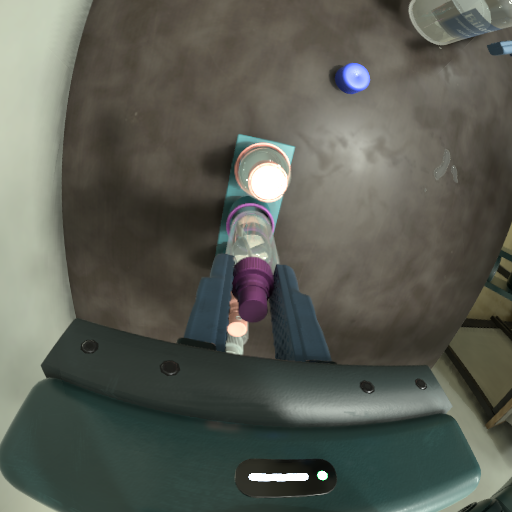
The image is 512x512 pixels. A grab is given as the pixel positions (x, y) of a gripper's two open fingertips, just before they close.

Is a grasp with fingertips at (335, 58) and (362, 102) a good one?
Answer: Yes

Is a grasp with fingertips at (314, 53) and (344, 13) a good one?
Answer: No

